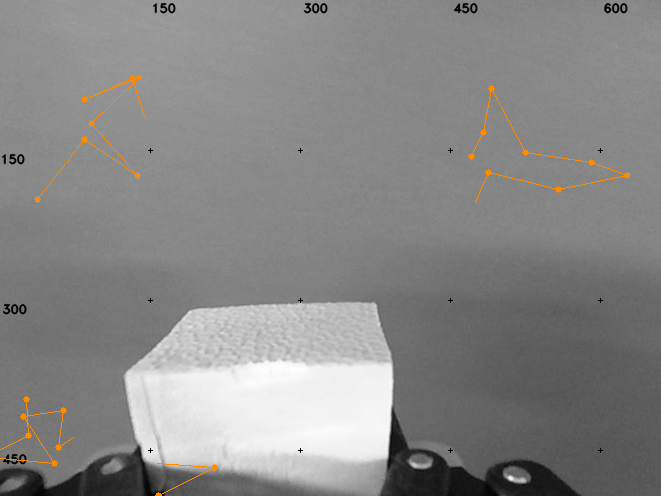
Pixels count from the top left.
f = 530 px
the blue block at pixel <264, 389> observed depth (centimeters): 12
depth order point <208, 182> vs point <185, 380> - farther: point <208, 182>
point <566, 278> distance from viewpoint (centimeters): 37
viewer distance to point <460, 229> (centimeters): 37
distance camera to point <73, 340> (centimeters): 41
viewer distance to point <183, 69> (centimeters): 36
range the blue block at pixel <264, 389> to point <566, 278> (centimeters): 31
